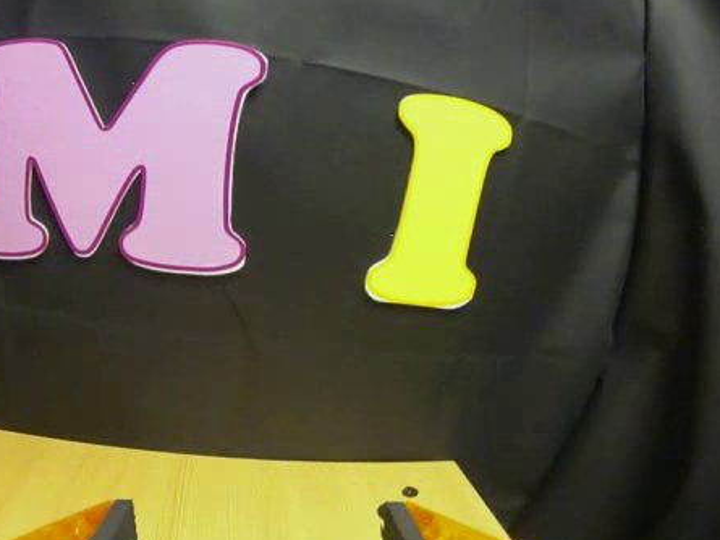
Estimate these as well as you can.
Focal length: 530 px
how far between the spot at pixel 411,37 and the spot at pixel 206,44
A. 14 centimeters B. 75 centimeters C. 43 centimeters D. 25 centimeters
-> D.
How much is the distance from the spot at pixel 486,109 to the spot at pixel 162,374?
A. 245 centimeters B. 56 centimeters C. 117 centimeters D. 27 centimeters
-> B.
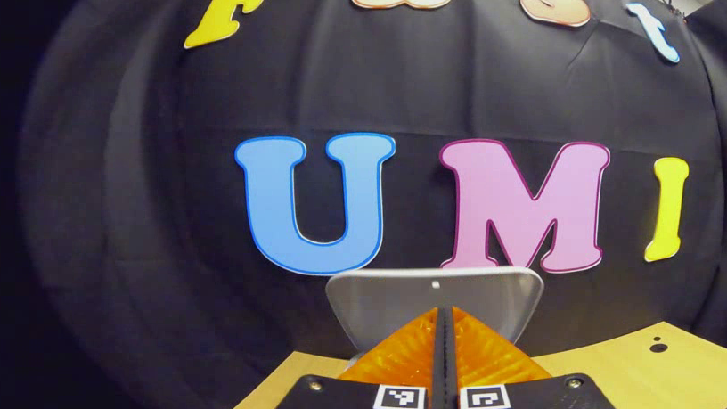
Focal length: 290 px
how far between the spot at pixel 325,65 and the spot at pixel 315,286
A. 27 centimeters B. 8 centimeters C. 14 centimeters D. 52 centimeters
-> D.
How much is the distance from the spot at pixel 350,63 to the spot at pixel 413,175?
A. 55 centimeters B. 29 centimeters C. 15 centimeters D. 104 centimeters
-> B.
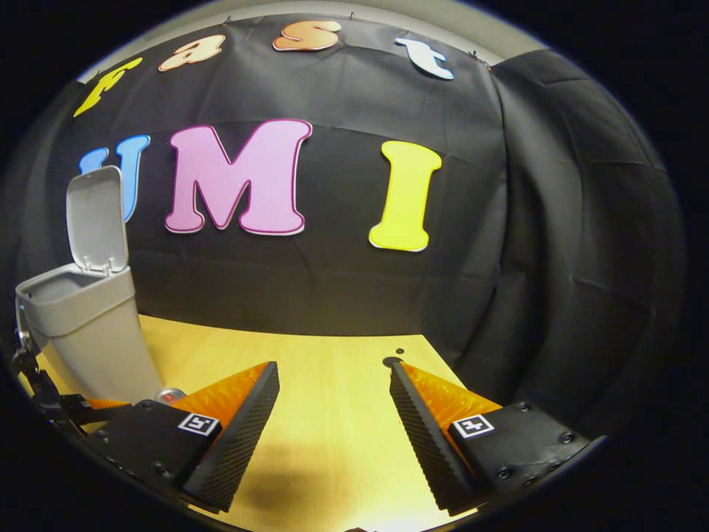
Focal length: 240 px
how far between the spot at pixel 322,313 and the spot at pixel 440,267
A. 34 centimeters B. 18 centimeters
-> A.
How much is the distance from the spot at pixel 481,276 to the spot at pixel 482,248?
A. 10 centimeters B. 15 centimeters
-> A.
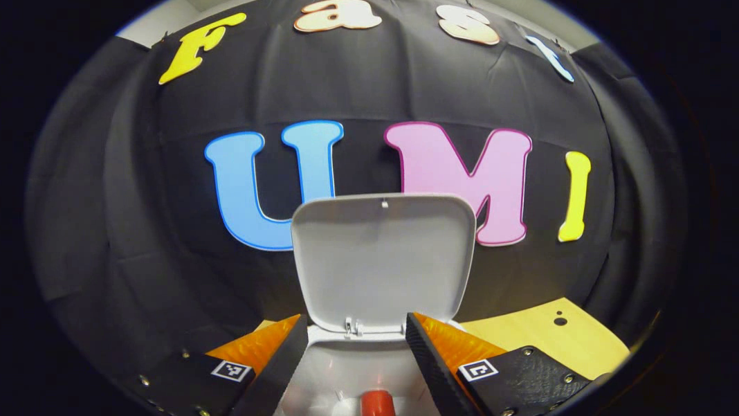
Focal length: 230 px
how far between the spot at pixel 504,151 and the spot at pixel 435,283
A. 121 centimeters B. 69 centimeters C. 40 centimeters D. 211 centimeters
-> C.
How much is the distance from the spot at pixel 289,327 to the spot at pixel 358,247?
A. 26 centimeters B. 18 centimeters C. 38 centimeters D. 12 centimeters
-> D.
